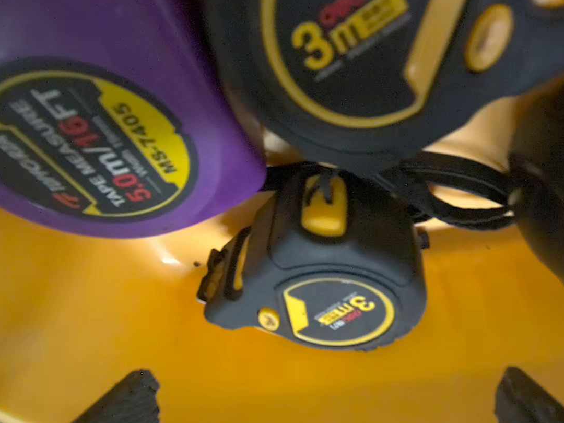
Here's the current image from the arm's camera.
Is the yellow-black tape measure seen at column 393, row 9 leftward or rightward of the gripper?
Right
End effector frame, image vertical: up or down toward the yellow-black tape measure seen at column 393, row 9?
Up
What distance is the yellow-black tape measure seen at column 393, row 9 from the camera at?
6.0 centimetres
